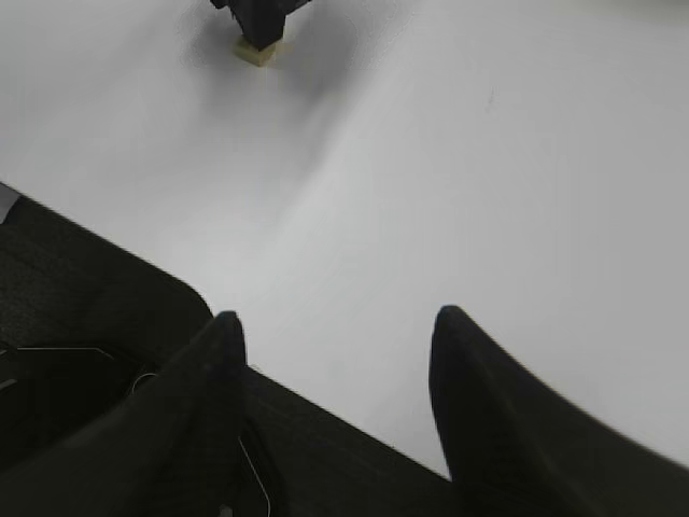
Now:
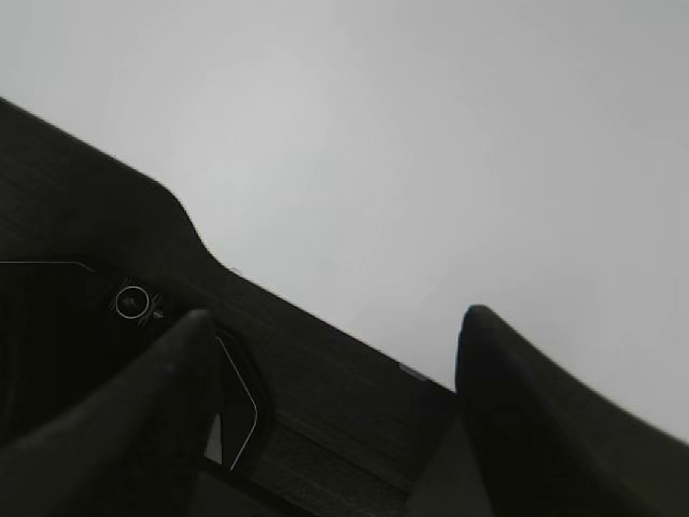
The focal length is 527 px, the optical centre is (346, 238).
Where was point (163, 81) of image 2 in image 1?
[192, 193]
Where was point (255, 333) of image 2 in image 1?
[269, 420]
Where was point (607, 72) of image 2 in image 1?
[594, 178]
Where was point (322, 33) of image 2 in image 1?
[333, 149]
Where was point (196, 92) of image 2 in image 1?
[221, 202]
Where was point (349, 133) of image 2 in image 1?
[358, 236]
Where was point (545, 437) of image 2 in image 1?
on the gripper
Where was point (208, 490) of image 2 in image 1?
out of view
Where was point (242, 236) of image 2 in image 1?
[259, 333]
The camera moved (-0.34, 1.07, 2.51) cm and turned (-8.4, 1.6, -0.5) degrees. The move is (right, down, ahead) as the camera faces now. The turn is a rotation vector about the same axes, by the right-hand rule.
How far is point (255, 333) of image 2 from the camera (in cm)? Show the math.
In image 1: (269, 420)
Lens distortion: small
With the camera's turn undone = (269, 420) rotated by (8.4, -1.6, 0.5) degrees = (256, 337)
Shift in y = 337 − 333 = 4 px, too small to triangulate
Estimated depth ≈ 97.1 cm
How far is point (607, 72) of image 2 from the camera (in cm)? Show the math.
In image 1: (594, 178)
Lens distortion: small
With the camera's turn undone = (594, 178) rotated by (8.4, -1.6, 0.5) degrees = (584, 101)
Shift in y = 101 − 72 = 29 px
Pixels from centre = 101 − 238 = -137 px
Depth = (focal length × move down − pixels from centre × move ahead) ÷ shift = (527 × 1.07 − (-137) × 2.51) ÷ 29 = (563.89 − (-343.87)) ÷ 29 = 907.76 ÷ 29 = 31.3 cm
